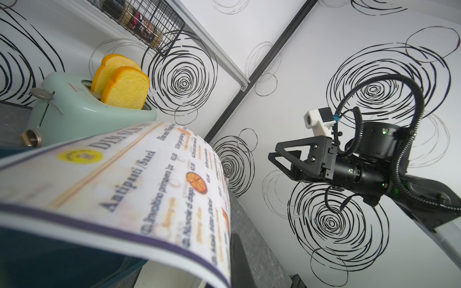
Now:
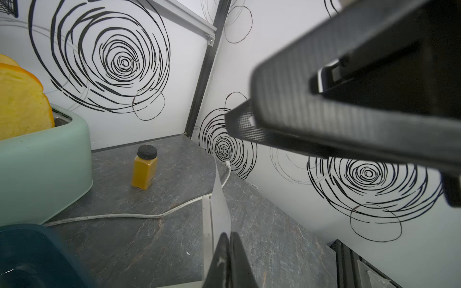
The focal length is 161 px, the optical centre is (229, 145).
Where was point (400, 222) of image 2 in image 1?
[348, 272]
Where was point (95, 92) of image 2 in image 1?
[158, 94]
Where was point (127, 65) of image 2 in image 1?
[184, 85]
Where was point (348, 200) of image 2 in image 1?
[312, 241]
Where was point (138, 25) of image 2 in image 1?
[202, 65]
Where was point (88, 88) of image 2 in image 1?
[156, 91]
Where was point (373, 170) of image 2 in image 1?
[335, 221]
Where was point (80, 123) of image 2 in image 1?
[154, 113]
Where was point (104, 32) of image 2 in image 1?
[181, 63]
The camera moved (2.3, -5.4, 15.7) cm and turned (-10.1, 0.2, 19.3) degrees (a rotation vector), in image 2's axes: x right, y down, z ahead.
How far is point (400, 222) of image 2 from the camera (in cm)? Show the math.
Match in image 1: (348, 272)
Lens distortion: small, but non-square pixels can throw off triangulation
Depth by eye ≈ 45.3 cm
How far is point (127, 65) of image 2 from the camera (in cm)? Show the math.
Match in image 1: (184, 85)
Lens distortion: small, but non-square pixels can throw off triangulation
Depth by eye ≈ 46.7 cm
